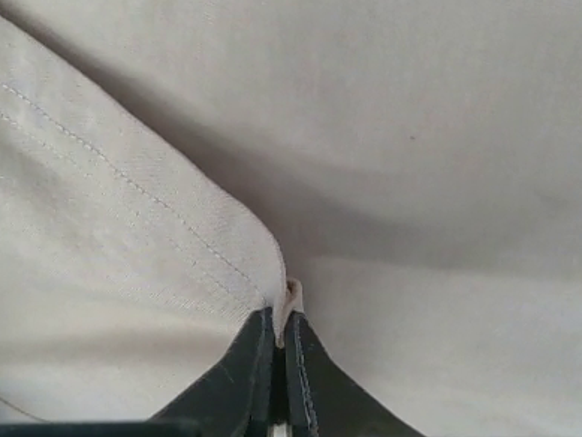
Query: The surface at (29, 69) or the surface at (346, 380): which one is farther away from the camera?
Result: surface at (29, 69)
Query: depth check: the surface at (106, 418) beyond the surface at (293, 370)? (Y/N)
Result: Y
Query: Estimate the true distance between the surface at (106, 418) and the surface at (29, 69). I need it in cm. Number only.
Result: 14.7
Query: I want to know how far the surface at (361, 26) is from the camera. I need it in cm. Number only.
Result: 13.3
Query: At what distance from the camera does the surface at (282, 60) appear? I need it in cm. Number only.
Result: 14.2
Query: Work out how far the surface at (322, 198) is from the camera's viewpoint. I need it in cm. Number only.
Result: 16.0
